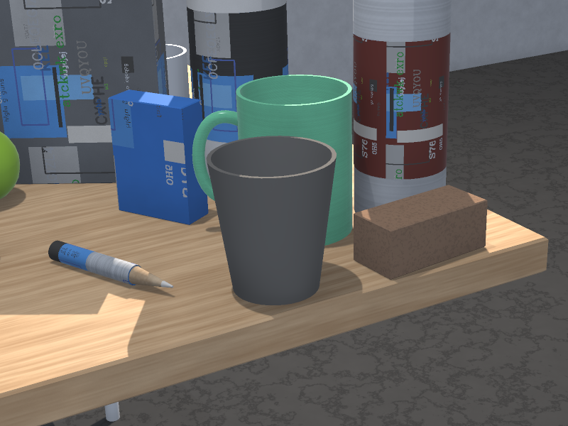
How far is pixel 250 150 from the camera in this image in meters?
0.743

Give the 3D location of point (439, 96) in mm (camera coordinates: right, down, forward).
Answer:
(121, -91, 807)

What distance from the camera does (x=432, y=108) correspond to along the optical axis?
0.806 metres

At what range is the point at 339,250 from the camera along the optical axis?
79.6 cm

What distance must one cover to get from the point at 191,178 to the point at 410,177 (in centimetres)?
17.6

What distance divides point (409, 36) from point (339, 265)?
0.180m

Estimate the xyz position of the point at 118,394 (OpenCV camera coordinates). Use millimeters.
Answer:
(-105, 115, 658)

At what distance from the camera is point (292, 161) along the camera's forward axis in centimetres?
74.6

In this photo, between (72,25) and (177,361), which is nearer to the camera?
(177,361)

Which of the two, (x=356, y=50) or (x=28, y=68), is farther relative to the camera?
(x=28, y=68)

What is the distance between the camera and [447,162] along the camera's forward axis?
3495mm

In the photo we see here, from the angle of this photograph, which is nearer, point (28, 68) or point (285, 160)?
point (285, 160)

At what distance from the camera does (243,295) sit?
0.721 metres

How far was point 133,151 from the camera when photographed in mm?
854

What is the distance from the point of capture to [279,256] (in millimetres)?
695

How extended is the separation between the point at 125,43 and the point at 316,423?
1.323m

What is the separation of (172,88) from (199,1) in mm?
143
